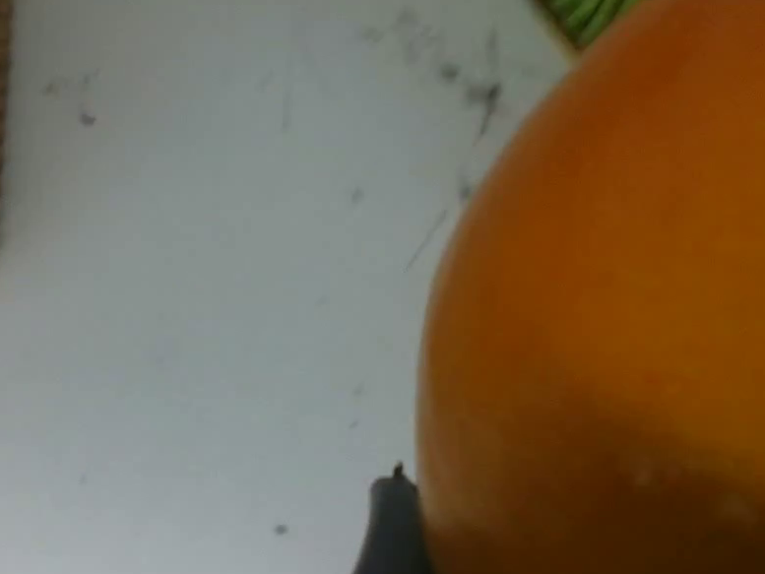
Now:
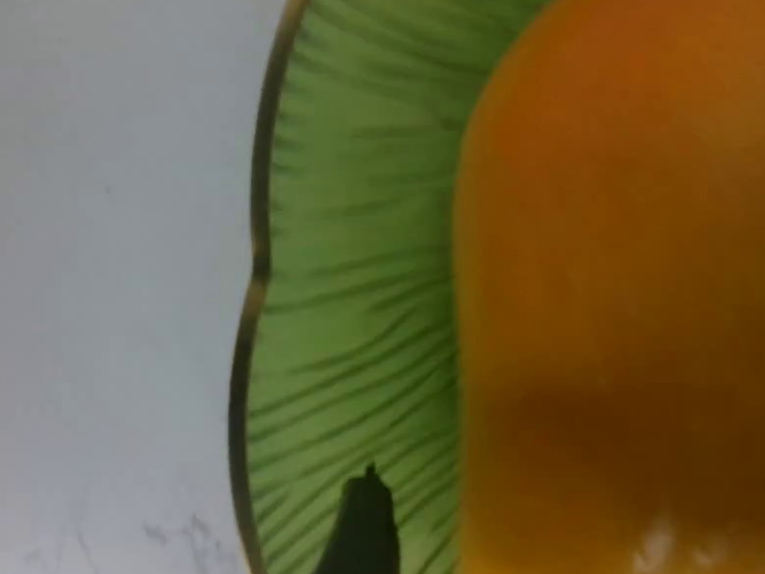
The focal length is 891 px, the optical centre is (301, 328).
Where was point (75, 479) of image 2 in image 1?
[293, 5]
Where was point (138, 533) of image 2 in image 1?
[353, 41]
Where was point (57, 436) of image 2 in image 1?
out of view
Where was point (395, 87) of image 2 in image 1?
out of view
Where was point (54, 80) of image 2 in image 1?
out of view
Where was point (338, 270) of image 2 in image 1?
out of view
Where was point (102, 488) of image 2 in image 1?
[317, 8]
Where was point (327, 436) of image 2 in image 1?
out of view
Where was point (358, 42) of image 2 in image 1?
out of view
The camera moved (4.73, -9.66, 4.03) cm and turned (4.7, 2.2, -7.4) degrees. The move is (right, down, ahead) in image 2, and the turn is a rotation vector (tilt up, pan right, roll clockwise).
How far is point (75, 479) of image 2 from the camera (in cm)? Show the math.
In image 1: (293, 5)
Lens distortion: small
With the camera's turn undone = (293, 5) rotated by (-4.7, -2.2, 7.4) degrees = (295, 85)
Shift in y = 85 - 479 = -394 px
Pixels from centre = 85 - 328 = -243 px
Depth = (focal length * move down - pixels from centre * move ahead) / shift = (891 * (-9.66) - (-243) * 4.03) / (-394) = (-8607.06 - (-979.29)) / (-394) = -7627.77 / (-394) = 19.4 cm
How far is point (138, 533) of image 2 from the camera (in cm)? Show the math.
In image 1: (353, 41)
Lens distortion: small
With the camera's turn undone = (353, 41) rotated by (-4.7, -2.2, 7.4) degrees = (349, 127)
Shift in y = 127 - 533 = -406 px
Pixels from centre = 127 - 328 = -201 px
Depth = (focal length * move down - pixels from centre * move ahead) / shift = (891 * (-9.66) - (-201) * 4.03) / (-406) = (-8607.06 - (-810.03)) / (-406) = -7797.03 / (-406) = 19.2 cm
